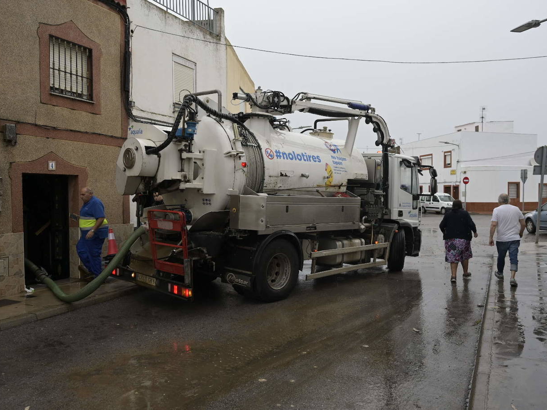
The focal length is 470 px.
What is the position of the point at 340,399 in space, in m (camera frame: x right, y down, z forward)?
(0.56, 1.64, 3.96)

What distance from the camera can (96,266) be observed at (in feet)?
27.2

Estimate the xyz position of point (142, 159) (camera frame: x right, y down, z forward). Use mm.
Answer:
(-1853, -648, 6581)

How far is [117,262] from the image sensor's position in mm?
7003

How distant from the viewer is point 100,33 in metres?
9.28

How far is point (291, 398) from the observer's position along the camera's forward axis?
3964mm

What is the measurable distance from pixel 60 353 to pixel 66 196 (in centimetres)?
460

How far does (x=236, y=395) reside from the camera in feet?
13.1

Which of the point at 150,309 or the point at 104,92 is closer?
the point at 150,309

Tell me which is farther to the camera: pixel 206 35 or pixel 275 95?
pixel 206 35

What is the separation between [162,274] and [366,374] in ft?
11.1

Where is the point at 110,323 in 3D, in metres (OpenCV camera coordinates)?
(-2.14, 1.56, 6.13)

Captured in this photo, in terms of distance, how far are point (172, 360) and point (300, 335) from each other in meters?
1.60

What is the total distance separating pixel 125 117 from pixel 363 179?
17.1ft

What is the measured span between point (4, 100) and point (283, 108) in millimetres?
4508

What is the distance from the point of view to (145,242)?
7278mm

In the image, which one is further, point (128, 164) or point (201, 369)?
point (128, 164)

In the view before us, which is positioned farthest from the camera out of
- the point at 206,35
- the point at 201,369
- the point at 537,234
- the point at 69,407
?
the point at 537,234

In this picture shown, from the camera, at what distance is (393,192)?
1018cm

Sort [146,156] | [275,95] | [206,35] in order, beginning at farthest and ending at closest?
[206,35] → [275,95] → [146,156]

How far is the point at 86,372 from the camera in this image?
14.7ft

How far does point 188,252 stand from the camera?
21.3 feet

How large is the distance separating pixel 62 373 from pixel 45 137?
194 inches
